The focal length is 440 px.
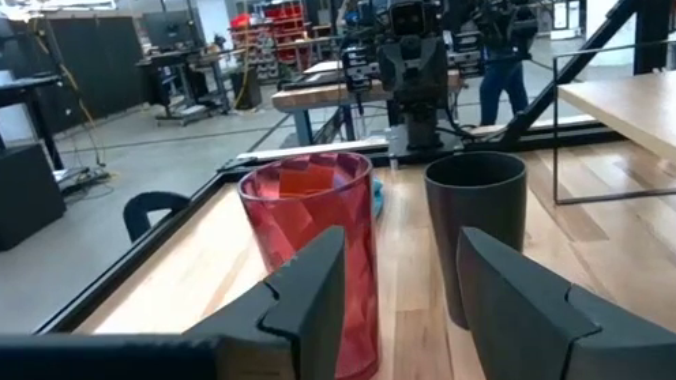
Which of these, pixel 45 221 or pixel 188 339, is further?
pixel 45 221

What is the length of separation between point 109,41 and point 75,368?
223.11 inches

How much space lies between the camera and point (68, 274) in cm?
253.5

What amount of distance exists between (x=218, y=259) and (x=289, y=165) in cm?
25.9

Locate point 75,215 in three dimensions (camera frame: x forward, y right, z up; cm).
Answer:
(337.4, -191.9, -18.6)

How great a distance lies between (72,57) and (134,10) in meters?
0.874

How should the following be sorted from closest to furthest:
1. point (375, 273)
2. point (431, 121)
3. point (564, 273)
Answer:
1. point (375, 273)
2. point (564, 273)
3. point (431, 121)

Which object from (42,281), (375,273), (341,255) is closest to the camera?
(341,255)

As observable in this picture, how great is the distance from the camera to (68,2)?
477.8 centimetres

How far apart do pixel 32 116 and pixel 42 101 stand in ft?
0.749

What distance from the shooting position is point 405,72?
0.590m

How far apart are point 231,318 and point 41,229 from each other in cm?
376.2

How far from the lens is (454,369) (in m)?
0.326

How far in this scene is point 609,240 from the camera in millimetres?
437

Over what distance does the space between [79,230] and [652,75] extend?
3.369 meters

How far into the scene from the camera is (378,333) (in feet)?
1.103

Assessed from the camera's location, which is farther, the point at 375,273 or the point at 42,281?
the point at 42,281

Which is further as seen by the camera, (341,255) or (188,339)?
(341,255)

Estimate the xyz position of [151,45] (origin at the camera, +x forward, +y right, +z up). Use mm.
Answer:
(5026, -2078, 1625)

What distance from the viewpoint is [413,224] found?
547 mm

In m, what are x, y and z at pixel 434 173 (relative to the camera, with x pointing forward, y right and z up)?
(0.346, 0.077, 0.013)

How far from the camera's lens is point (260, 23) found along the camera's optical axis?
4907 millimetres

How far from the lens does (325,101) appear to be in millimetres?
1726
